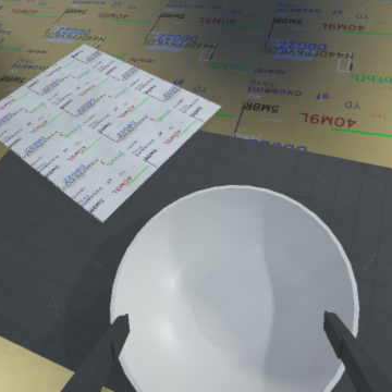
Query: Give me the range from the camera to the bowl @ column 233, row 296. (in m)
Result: 0.280 meters
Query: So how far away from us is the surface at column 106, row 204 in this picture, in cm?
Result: 36.5 centimeters
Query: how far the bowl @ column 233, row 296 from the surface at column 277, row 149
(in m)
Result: 0.177 meters
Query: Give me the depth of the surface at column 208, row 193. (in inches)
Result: 11.3 inches
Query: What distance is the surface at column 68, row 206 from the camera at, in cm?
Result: 37.3 centimeters
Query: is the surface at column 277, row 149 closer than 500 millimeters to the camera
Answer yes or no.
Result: Yes
